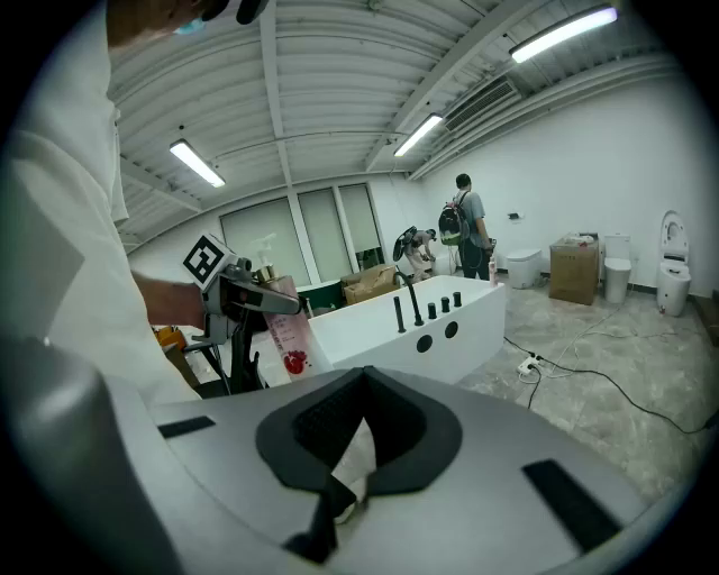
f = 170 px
Can you tell me which is farther away, the bottle at pixel (291, 341) or the spot at pixel (266, 161)? The spot at pixel (266, 161)
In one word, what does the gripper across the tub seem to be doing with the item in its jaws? Holding
How far is the spot at pixel (315, 229) from where the picture was taken? No need to be exact. Around 3.6 m
Which has the larger distance to the camera, the spot at pixel (302, 282) or the spot at pixel (460, 225)? The spot at pixel (302, 282)
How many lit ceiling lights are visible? There are three lit ceiling lights.
Camera distance of the spot at pixel (301, 219)? No need to be exact. Around 3.4 m
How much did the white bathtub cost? Can't tell from the photo.
